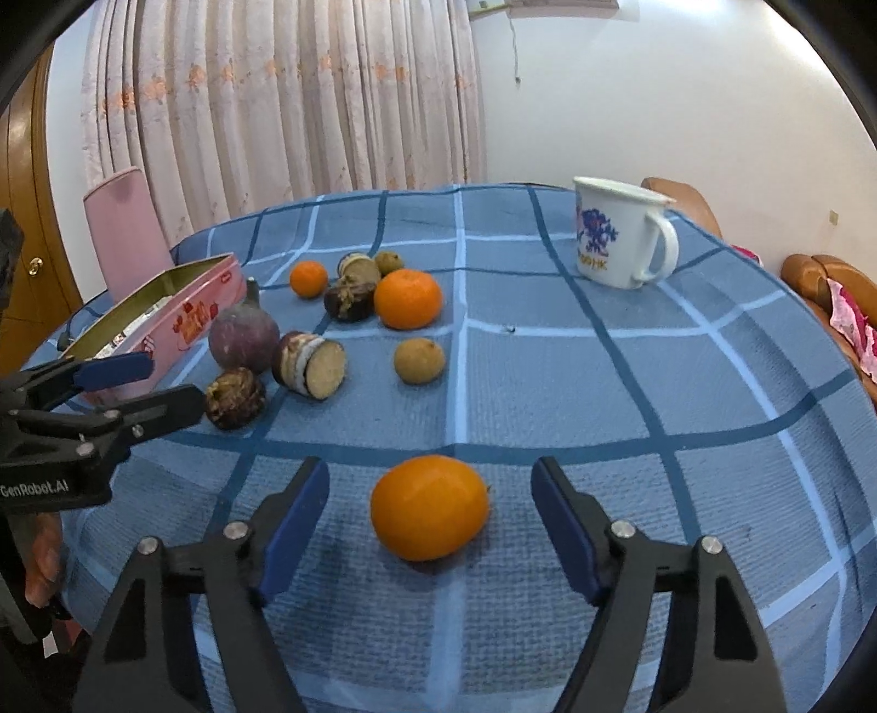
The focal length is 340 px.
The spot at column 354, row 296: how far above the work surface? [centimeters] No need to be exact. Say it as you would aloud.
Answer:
two centimetres
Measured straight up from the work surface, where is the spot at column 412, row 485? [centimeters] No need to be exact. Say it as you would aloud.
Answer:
three centimetres
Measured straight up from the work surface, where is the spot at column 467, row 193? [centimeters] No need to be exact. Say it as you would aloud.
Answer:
five centimetres
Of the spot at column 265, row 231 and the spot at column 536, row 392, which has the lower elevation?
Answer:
the spot at column 536, row 392
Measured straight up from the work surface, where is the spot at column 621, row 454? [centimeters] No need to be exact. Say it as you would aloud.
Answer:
zero centimetres
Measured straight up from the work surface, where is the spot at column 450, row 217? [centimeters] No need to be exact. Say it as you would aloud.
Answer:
two centimetres
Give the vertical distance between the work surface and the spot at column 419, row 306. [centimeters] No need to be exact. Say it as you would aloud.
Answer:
two centimetres
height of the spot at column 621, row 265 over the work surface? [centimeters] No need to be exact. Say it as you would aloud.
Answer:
two centimetres
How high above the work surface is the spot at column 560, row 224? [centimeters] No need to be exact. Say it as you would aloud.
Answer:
two centimetres
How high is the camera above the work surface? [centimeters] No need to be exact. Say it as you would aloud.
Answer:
twelve centimetres
